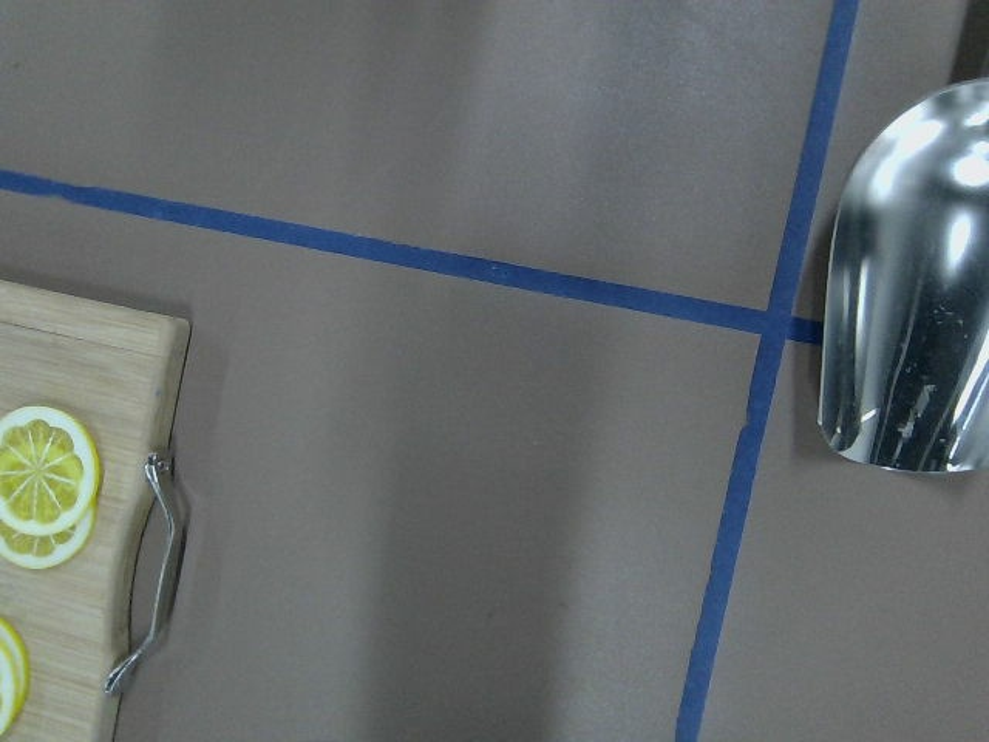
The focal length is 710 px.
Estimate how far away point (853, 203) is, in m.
0.279
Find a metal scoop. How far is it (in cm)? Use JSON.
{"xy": [904, 367], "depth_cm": 27.9}
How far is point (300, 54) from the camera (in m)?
0.333
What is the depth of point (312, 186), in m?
0.332
